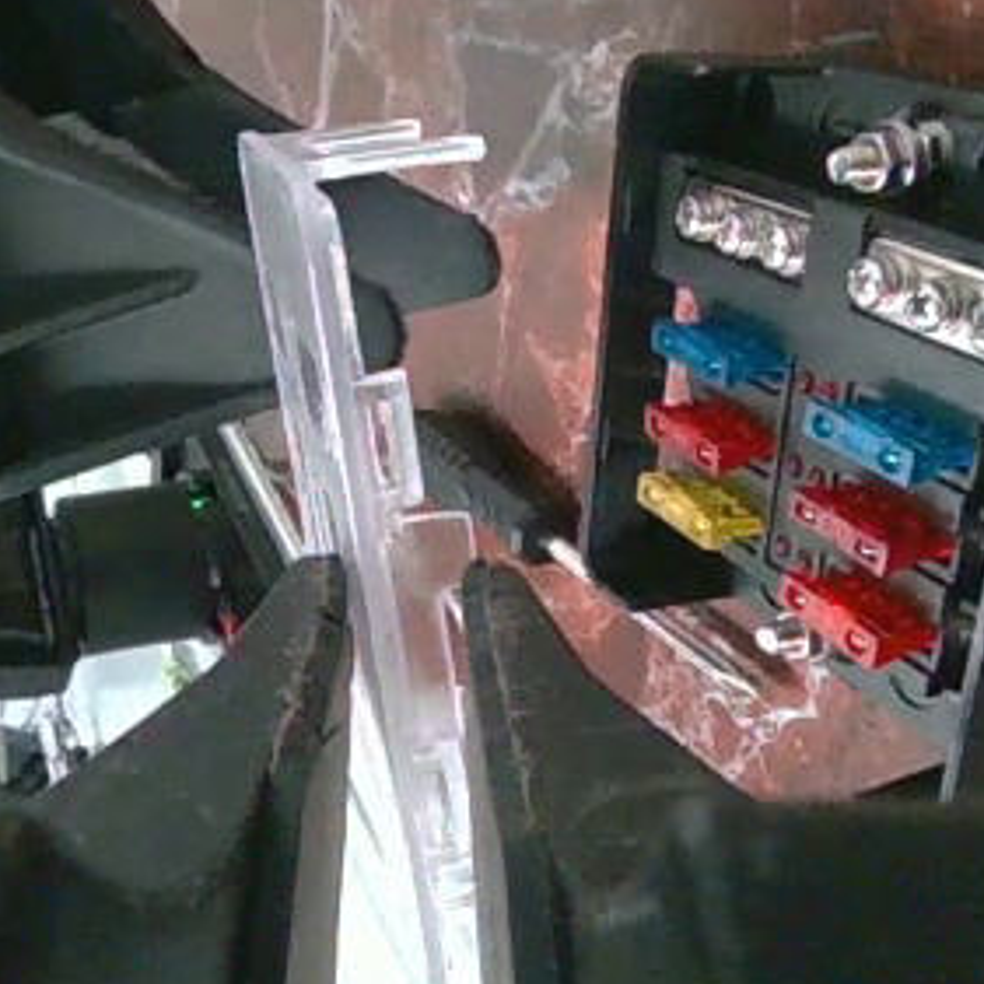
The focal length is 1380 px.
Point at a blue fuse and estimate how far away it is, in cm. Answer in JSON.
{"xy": [898, 442], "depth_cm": 16.2}
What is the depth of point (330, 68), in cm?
40.2
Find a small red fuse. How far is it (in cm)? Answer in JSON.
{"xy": [859, 516], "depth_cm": 17.2}
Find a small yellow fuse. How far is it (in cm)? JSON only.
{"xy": [698, 506], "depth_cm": 20.3}
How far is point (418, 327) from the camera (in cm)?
36.7
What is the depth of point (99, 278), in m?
0.226
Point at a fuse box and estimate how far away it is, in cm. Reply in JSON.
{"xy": [922, 323], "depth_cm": 16.3}
